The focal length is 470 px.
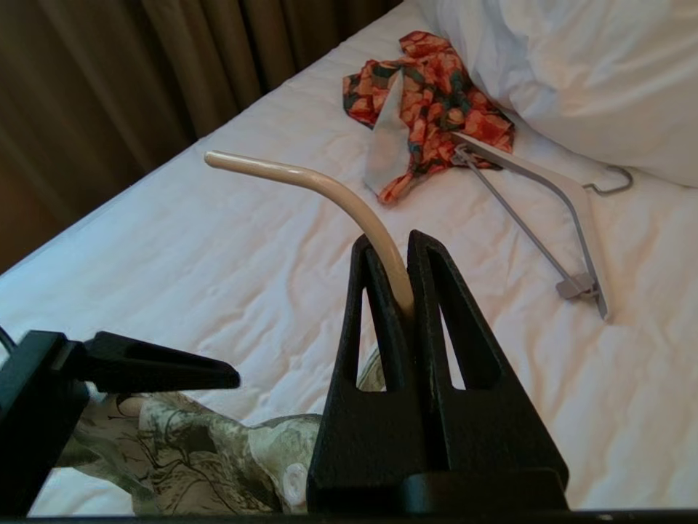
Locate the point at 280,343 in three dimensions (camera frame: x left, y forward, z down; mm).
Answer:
(97, 668, 116)

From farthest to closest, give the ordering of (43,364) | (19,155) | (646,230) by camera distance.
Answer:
1. (19,155)
2. (646,230)
3. (43,364)

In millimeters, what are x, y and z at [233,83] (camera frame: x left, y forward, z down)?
(403, 1647, -625)

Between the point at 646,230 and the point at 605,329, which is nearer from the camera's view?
the point at 605,329

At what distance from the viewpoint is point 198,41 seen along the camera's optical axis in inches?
58.40

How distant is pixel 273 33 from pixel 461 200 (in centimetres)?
114.4

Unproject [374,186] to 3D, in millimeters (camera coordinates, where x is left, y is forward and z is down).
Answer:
(-44, 819, -132)

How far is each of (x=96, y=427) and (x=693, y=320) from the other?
0.682 metres

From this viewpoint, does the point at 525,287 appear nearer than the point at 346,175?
Yes

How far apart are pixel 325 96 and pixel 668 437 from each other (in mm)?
865

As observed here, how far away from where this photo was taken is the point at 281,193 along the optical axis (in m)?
0.865

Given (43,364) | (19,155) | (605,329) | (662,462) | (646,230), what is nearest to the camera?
(43,364)

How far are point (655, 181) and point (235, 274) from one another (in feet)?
2.328

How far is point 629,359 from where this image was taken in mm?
574

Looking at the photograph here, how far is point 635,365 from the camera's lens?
1.862ft

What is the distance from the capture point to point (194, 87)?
152.9 cm

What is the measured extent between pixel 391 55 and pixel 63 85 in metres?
1.006

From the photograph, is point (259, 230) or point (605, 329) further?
point (259, 230)

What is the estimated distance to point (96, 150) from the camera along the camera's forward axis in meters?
1.552

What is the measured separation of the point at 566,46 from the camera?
0.715 m

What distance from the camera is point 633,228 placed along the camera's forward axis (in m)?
0.699

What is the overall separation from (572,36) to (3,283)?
101.2 cm

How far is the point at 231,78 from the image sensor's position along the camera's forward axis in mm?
1635
